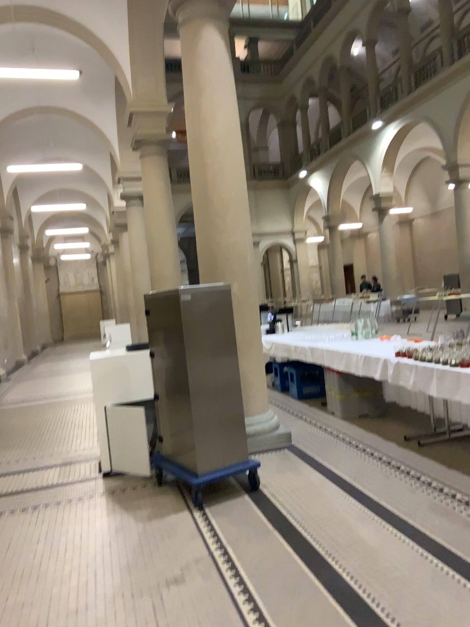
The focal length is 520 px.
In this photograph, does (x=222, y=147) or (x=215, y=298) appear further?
(x=222, y=147)

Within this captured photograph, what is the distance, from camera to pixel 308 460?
4250mm

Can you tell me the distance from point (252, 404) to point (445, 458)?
1.72m

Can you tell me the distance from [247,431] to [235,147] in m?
2.58

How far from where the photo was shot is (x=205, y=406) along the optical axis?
359 cm

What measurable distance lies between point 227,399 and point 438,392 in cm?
153

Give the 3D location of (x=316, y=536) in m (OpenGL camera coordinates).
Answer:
(0.45, -1.26, -2.92)

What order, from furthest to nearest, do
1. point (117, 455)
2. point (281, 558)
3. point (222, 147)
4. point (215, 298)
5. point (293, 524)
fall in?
point (222, 147), point (117, 455), point (215, 298), point (293, 524), point (281, 558)

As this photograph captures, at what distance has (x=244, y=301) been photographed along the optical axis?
4.86 metres

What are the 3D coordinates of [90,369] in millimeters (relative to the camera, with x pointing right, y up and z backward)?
(-1234, -493, -4434)

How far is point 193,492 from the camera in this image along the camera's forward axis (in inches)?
144

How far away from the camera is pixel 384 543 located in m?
2.76

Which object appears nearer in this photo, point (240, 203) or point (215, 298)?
point (215, 298)

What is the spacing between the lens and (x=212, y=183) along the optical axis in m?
4.71

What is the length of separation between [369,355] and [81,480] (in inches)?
106

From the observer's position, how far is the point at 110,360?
14.6 feet

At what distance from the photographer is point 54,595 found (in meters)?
2.60

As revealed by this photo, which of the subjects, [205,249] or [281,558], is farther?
[205,249]

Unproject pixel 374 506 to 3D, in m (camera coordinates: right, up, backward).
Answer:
(0.86, -1.21, -3.22)

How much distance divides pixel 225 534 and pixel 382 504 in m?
0.99

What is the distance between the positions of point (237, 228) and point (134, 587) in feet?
10.1

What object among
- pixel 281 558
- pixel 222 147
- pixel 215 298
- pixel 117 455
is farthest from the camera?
pixel 222 147

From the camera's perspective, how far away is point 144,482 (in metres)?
4.12
